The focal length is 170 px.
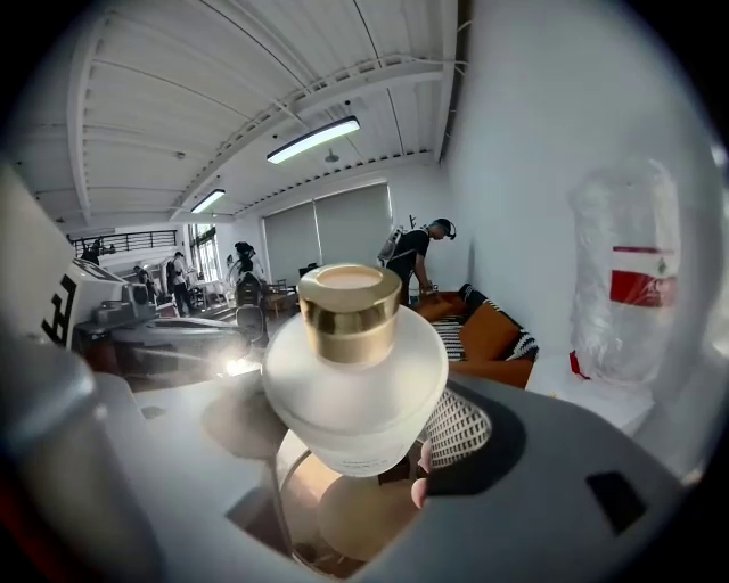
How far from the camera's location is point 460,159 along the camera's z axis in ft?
5.503

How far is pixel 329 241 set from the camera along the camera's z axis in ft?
12.046

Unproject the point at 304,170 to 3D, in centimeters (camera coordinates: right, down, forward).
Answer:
(-110.4, -216.6, 278.7)

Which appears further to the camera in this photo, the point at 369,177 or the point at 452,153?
the point at 369,177

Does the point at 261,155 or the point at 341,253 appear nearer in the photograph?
the point at 261,155

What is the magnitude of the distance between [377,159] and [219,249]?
17.196 ft

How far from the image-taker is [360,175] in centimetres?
312.1

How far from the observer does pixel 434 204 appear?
2738mm

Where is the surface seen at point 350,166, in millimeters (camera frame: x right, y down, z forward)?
(-255, -2336, 2988)

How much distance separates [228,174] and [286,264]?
7.869 feet

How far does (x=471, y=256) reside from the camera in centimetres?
191.5

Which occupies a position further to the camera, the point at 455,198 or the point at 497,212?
the point at 455,198

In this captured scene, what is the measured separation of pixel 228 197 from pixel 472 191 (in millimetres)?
4409

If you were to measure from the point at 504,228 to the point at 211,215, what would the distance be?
5.506 m

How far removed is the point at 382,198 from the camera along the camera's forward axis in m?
3.180

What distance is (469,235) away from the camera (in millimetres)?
1878

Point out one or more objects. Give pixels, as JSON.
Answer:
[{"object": "jar", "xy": [353, 376]}]

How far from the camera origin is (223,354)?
0.097 m
